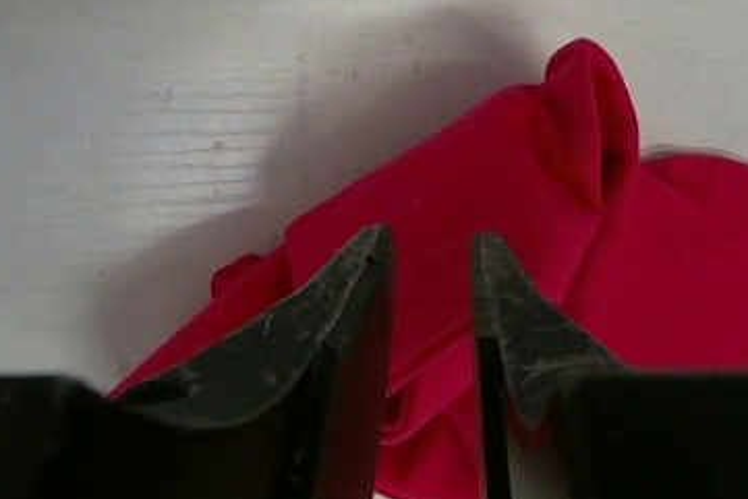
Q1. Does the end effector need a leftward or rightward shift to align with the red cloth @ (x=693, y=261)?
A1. right

